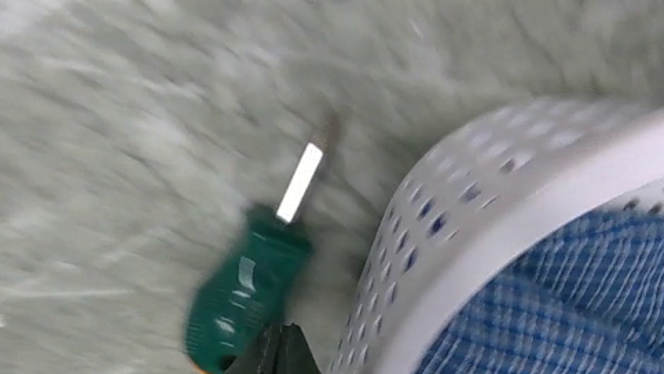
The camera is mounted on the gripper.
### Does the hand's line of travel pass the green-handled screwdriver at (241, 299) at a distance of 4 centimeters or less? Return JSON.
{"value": true}

